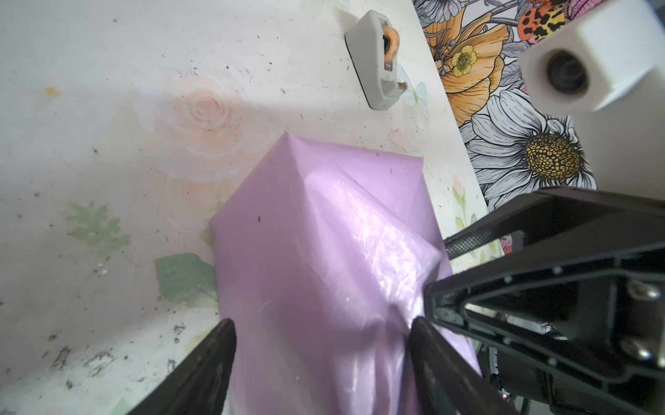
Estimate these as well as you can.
fingertips to the paper at (316, 230): 43 millimetres
